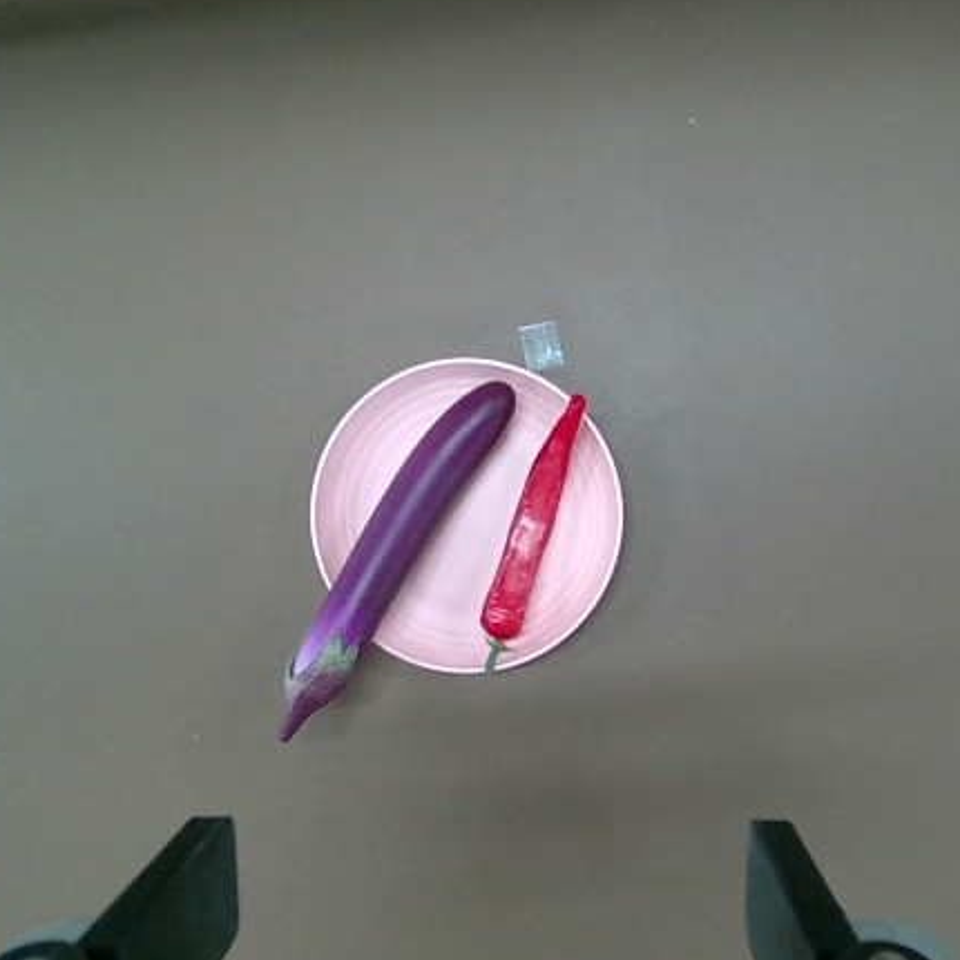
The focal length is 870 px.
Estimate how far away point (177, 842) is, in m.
0.14
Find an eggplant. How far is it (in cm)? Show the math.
Position in the image: (456, 445)
Edge pixels: (284, 717), (493, 382)
Span in the image = sqrt((493 - 284)^2 + (717 - 382)^2) = 395 px
Real span ≈ 23.6 cm
Distance = focal length * real span / span in the image = 870 * 23.6 / 395 = 52.0 cm
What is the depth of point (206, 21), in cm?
57.1
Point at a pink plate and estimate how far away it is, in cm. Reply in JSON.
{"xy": [432, 626], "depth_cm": 55.4}
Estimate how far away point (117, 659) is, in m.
0.58
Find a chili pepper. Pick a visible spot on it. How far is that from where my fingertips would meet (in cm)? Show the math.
Where the fingertips would meet: at (495, 839), depth ≈ 16.4 cm
Chili pepper: at (534, 514), depth ≈ 53.4 cm
Forward = object depth - fingertip depth = 53.4 - 16.4 = 37.0 cm
Right of the fingertips ≈ 0.1 cm
Down from the fingertips ≈ -6.1 cm
Distance = sqrt(forward^2 + right^2 + down^2) = sqrt(37.0^2 + 0.1^2 + (-6.1)^2) = 37.5 cm
